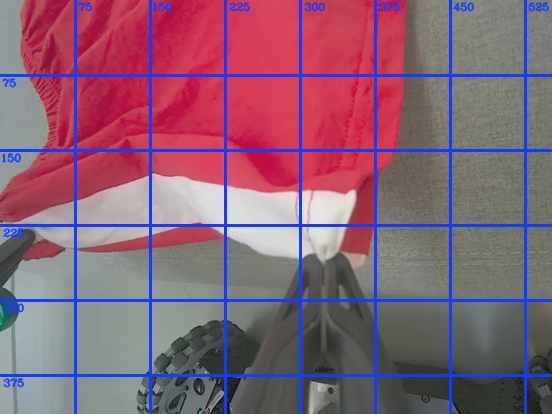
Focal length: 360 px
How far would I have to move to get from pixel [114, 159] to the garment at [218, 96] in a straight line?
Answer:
The straight-line distance between pixel [114, 159] and the garment at [218, 96] is 7.1 centimeters.
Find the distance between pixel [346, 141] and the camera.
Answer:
The camera is separated from pixel [346, 141] by 16.9 centimeters.
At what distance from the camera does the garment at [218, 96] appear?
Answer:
The picture puts the garment at [218, 96] at a depth of 22.6 centimeters.
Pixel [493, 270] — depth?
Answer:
The estimated depth of pixel [493, 270] from the camera is 15.6 centimeters.
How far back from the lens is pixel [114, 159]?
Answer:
Pixel [114, 159] lies at roughly 22.9 centimeters from the camera.
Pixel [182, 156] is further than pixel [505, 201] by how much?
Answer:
Along the viewing axis, pixel [182, 156] lies beyond pixel [505, 201] by 4.5 centimeters.
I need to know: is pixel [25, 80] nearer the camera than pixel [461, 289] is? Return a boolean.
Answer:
False
